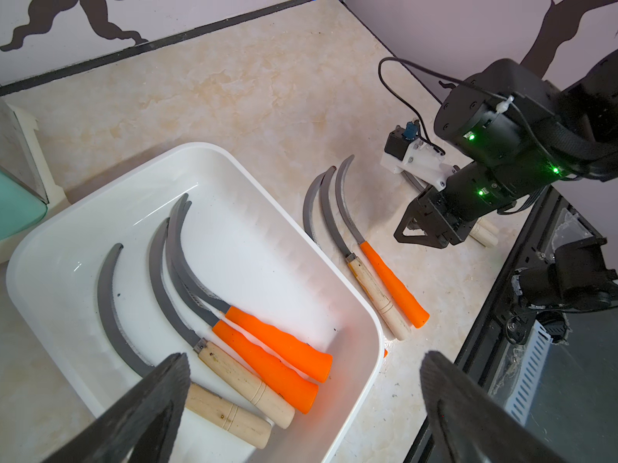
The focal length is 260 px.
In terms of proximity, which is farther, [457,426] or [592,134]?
[592,134]

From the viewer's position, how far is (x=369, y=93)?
22.50 inches

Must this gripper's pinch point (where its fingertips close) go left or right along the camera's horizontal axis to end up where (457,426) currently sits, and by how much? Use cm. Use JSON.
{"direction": "right", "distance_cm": 4.6}

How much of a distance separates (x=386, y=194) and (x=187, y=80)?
15.86 inches

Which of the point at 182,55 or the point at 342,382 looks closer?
the point at 342,382

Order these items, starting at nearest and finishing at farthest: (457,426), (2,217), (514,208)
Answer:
(457,426)
(2,217)
(514,208)

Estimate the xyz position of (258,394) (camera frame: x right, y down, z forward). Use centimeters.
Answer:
(-5.8, 17.3, 30.0)

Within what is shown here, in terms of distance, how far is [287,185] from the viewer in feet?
1.41

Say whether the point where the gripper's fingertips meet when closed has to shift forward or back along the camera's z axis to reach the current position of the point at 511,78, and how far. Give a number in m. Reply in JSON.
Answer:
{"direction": "forward", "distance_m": 0.102}

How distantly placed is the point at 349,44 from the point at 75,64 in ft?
1.80

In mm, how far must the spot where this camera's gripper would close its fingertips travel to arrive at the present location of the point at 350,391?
242

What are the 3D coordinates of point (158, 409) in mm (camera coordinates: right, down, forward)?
(-47, 52, 82)

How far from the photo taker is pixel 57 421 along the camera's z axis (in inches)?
10.11

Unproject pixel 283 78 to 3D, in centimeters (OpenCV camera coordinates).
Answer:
(-5.1, -28.9, 50.9)

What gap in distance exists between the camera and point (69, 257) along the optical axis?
0.29m

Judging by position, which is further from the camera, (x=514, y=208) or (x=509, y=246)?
(x=509, y=246)

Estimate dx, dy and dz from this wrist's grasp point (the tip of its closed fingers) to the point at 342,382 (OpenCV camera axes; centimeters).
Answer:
(4.2, 12.1, 21.9)

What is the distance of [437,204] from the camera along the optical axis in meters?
0.31

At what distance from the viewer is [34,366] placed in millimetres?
263

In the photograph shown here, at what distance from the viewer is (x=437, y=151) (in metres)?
0.32

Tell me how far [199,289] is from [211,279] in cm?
1.9

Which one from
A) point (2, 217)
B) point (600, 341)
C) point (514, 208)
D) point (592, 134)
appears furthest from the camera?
point (600, 341)

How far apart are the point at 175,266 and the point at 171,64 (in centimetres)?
34.4

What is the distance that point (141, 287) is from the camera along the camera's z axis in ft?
1.03

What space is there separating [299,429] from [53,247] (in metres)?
0.33

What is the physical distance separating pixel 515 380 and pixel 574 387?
0.13 metres

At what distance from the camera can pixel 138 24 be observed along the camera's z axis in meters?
0.43
